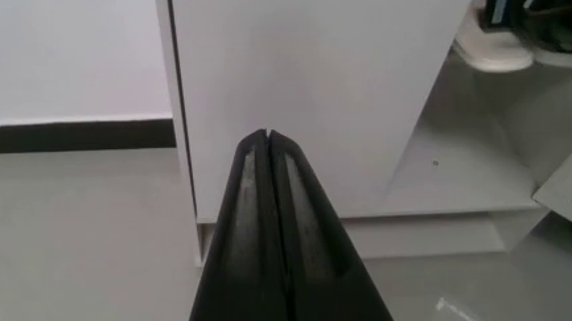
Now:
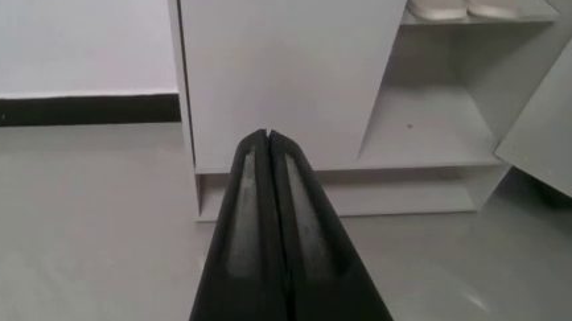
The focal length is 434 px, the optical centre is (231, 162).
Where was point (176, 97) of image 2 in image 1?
[171, 121]
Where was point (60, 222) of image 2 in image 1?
[45, 267]
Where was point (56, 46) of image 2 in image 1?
[39, 71]
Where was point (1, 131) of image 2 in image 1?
out of view
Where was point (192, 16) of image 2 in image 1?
[186, 66]
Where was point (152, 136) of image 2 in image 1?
[148, 166]
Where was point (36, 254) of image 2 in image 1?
[18, 305]
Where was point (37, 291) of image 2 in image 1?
out of view
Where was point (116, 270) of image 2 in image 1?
out of view
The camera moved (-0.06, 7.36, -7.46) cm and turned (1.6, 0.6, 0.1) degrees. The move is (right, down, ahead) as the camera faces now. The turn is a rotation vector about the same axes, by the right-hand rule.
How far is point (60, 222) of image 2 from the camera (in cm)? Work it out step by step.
Same point in image 1: (45, 267)
Lens distortion: small
Corrected for the turn = (45, 267) rotated by (-1.6, -0.6, -0.1) degrees = (38, 281)
Disparity in y = 281 - 222 = 59 px
Pixels from centre = 281 - 162 = 119 px
Depth = (focal length * move down - pixels from centre * move ahead) / disparity = (434 * 7.36 - 119 * (-7.46)) / 59 = (3194.24 - (-887.74)) / 59 = 4081.98 / 59 = 69.2 cm
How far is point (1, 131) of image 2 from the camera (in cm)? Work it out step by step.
Same point in image 1: out of view, so can't triangulate
Depth by eye: about 80.3 cm
